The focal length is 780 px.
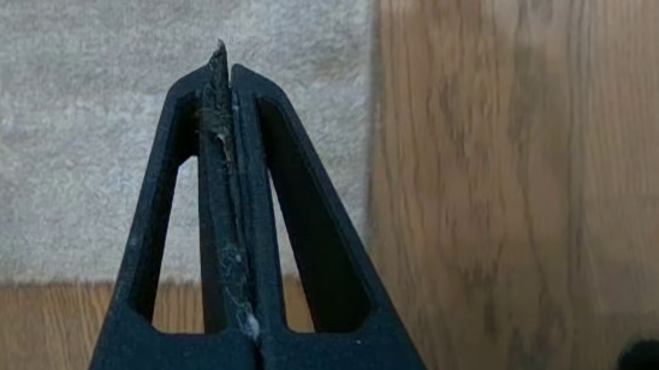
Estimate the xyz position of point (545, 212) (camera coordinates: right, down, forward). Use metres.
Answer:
(0.145, 0.018, 0.595)

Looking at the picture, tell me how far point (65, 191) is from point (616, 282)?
398mm

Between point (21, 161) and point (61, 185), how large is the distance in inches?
1.28

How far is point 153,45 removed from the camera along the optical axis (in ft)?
1.646

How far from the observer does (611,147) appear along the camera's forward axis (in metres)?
0.591

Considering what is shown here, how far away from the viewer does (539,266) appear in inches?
23.83

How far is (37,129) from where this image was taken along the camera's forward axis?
501 mm

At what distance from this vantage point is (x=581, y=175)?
59.2cm

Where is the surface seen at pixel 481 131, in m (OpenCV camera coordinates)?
(0.099, -0.037, 0.571)

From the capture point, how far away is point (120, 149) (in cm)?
51.4

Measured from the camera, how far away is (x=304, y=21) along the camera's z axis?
0.515m

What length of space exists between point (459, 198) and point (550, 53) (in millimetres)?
115

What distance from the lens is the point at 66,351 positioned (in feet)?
1.825

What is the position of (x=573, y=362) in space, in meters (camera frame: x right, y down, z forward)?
(0.170, 0.128, 0.630)

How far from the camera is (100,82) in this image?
0.501m

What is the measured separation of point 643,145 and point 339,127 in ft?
0.702

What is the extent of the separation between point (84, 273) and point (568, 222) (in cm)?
34.2

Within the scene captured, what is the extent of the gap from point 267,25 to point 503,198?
20.8cm
